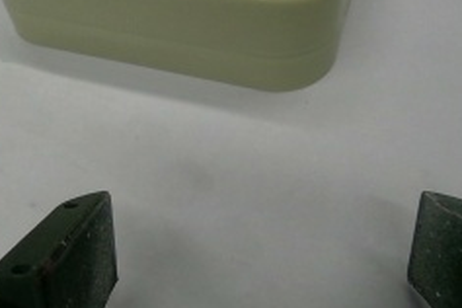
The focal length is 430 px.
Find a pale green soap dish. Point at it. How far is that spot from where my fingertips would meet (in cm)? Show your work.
Where the fingertips would meet: pixel (260, 227), depth ≈ 11.2 cm
Pale green soap dish: pixel (244, 32), depth ≈ 12.3 cm
Forward = object depth - fingertip depth = 12.3 - 11.2 = 1.1 cm
Right of the fingertips ≈ -0.4 cm
Down from the fingertips ≈ -5.6 cm
Total distance = √(forward² + right² + down²) = √(1.1² + (-0.4)² + (-5.6)²) = 5.7 cm
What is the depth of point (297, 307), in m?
0.10
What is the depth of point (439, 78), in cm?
13.9
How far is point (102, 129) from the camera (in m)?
0.14
